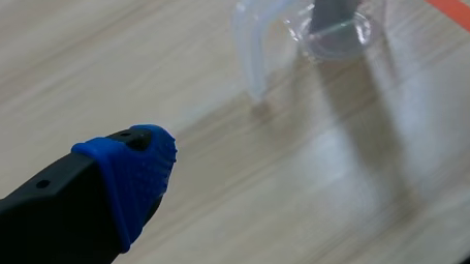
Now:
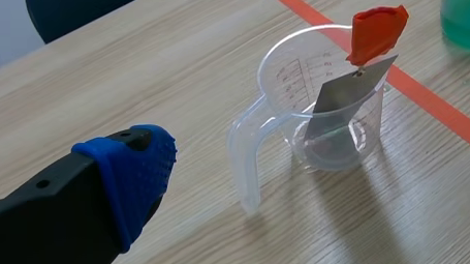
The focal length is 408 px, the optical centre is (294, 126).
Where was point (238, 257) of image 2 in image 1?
[245, 139]
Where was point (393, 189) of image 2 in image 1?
[394, 78]
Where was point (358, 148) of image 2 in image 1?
[363, 41]
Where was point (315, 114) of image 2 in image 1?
out of view
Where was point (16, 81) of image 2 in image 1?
out of view
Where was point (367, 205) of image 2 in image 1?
[368, 92]
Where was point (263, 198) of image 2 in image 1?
[270, 87]
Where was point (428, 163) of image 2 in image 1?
[431, 53]
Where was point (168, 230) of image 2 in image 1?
[180, 117]
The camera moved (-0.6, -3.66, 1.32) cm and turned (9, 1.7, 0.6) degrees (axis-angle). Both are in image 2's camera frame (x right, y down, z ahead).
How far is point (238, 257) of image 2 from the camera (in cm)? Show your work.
Same point in image 1: (245, 139)
Lens distortion: small
With the camera's turn undone = (245, 139) rotated by (-9, -1.7, -0.6) degrees = (232, 205)
Parallax in y = 205 - 257 = -52 px
Pixels from centre = 205 - 126 = 79 px
Depth = (focal length * move down - pixels from centre * move ahead) / parallax = (408 * (-3.66) - 79 * 1.32) / (-52) = (-1493.28 - 104.28) / (-52) = -1597.56 / (-52) = 30.7 cm
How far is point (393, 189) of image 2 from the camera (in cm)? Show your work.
Same point in image 1: (394, 78)
Lens distortion: small
With the camera's turn undone = (394, 78) rotated by (-9, -1.7, -0.6) degrees = (380, 141)
Parallax in y = 141 - 189 = -48 px
Pixels from centre = 141 - 126 = 15 px
Depth = (focal length * move down - pixels from centre * move ahead) / parallax = (408 * (-3.66) - 15 * 1.32) / (-48) = (-1493.28 - 19.8) / (-48) = -1513.08 / (-48) = 31.5 cm
